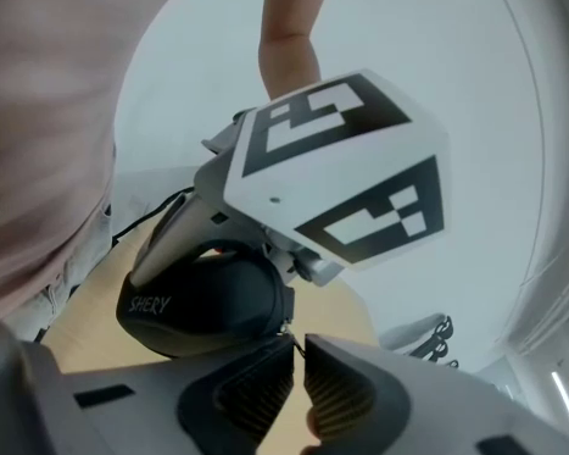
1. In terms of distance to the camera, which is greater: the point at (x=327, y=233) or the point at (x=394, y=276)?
the point at (x=394, y=276)
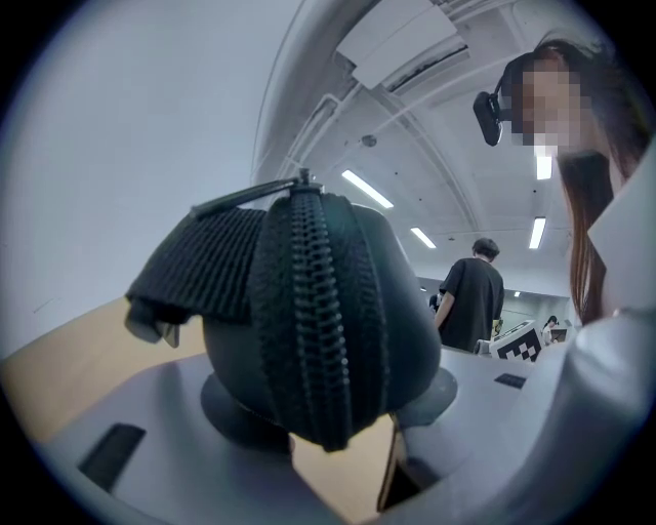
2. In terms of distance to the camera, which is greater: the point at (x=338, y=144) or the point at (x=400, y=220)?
the point at (x=400, y=220)
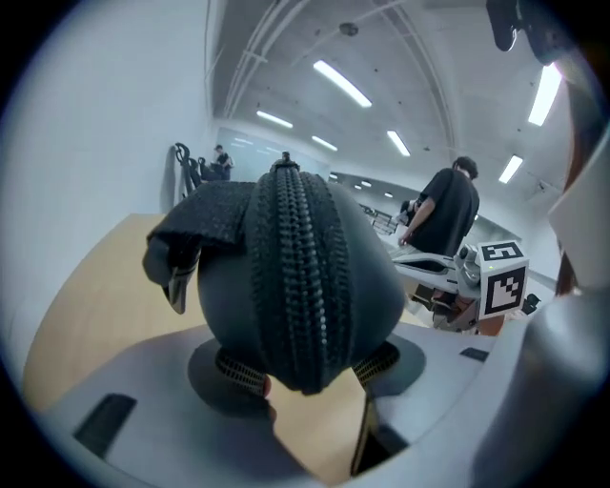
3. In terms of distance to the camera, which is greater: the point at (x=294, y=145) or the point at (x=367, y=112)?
the point at (x=294, y=145)
